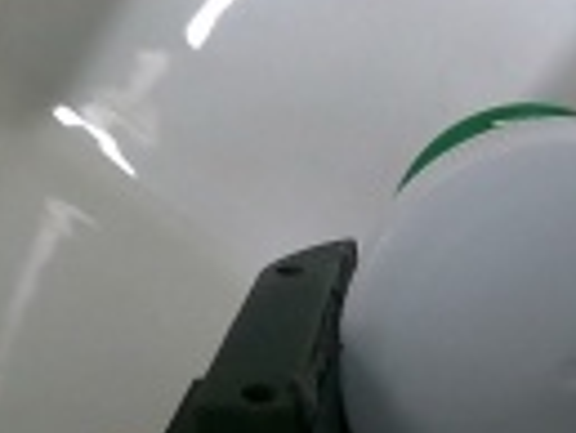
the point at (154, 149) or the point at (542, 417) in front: the point at (542, 417)
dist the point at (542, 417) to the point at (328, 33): 9.8 cm
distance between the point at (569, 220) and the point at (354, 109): 9.0 cm
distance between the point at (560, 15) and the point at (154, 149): 7.5 cm
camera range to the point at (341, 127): 17.3 cm
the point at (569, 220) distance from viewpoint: 8.6 cm
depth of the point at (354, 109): 17.3 cm
